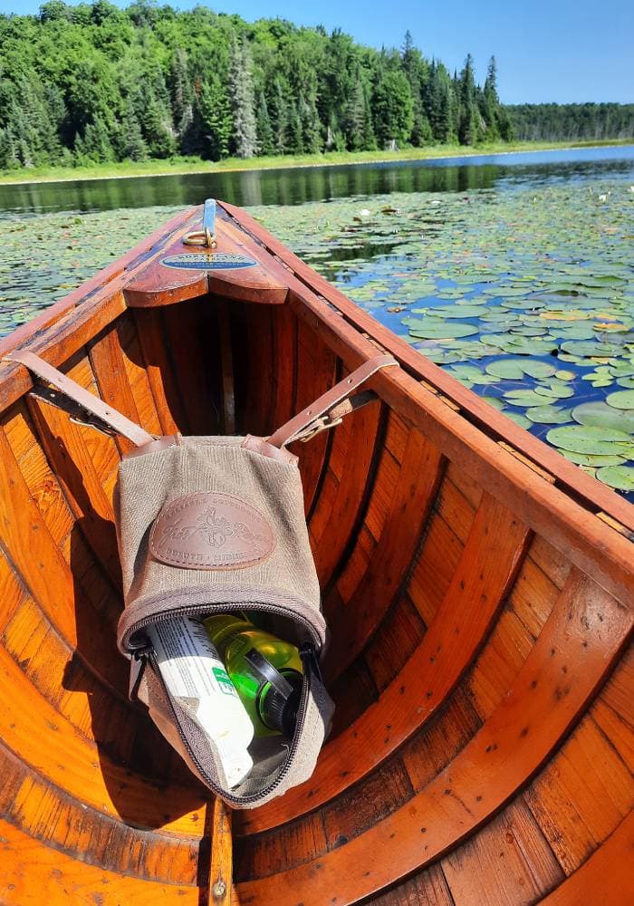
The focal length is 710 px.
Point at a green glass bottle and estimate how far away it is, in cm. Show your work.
Pixel: (259, 671)
Edge pixels: (225, 613), (292, 735)
Size in pixels = √((292 − 225)² + (735 − 613)²) = 139 px
Actual size ≈ 13.1 cm
Depth = focal length × actual size ÷ size in pixels = 710 × 13.1 ÷ 139 = 66.9 cm
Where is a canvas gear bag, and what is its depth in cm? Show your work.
Pixel: (217, 561)
Edge pixels: (188, 438), (272, 796)
Size in pixels = √((272 − 188)² + (796 − 438)²) = 368 px
Actual size ≈ 32.3 cm
Depth = focal length × actual size ÷ size in pixels = 710 × 32.3 ÷ 368 = 62.3 cm
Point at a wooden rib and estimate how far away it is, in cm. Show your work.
Pixel: (421, 667)
Edge pixels: (261, 830), (524, 525)
Size in pixels = √((524 − 261)² + (830 − 525)²) = 403 px
Actual size ≈ 34.9 cm
Depth = focal length × actual size ÷ size in pixels = 710 × 34.9 ÷ 403 = 61.5 cm
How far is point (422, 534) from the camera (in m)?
0.675
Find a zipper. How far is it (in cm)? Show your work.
Pixel: (218, 610)
Edge pixels: (131, 626), (311, 622)
Size in pixels = √((311 − 131)² + (626 − 622)²) = 180 px
Actual size ≈ 14.2 cm
Depth = focal length × actual size ÷ size in pixels = 710 × 14.2 ÷ 180 = 56.0 cm
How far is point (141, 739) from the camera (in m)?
0.700
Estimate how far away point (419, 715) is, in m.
0.607
